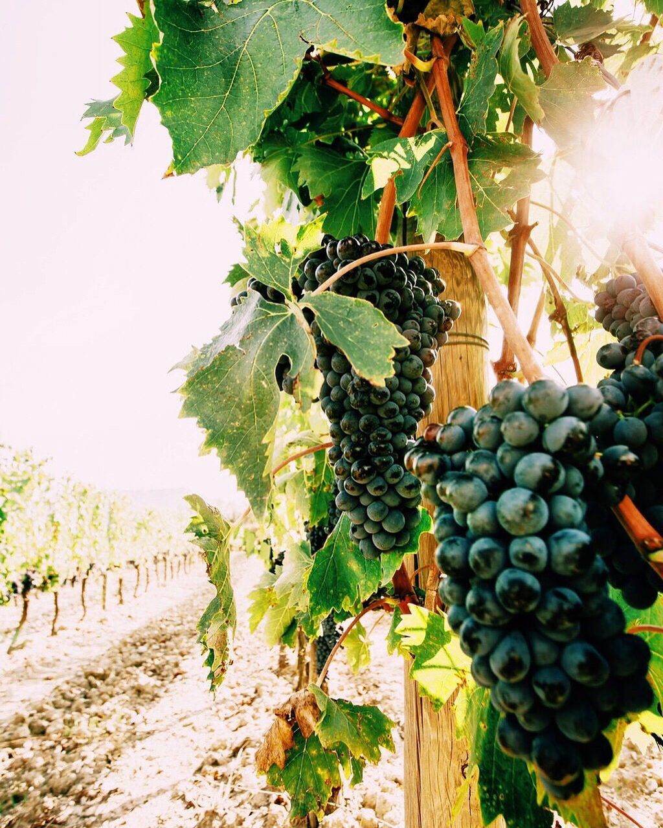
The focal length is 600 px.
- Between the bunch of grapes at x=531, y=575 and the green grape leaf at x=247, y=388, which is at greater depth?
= green grape leaf
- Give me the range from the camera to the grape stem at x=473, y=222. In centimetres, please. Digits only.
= 32.5
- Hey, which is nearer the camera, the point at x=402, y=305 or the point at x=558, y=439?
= point at x=558, y=439
